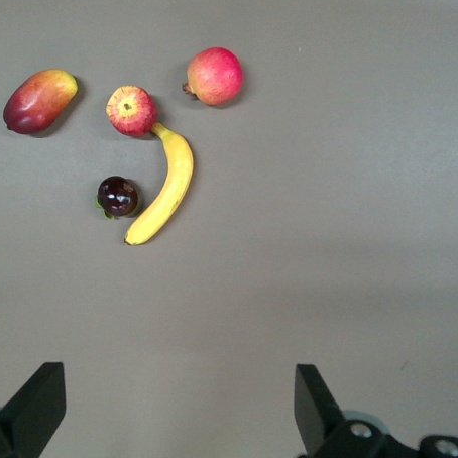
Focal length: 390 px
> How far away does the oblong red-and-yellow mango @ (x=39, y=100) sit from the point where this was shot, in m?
0.560 metres
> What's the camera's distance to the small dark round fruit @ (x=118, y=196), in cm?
57.3 centimetres
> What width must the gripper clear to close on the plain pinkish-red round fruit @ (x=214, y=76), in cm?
7.9 centimetres
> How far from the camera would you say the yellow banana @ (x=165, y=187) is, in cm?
58.2 centimetres
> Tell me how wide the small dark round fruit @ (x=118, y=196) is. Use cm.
5.9 centimetres
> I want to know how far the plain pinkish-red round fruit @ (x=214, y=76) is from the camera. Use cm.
53.0 centimetres
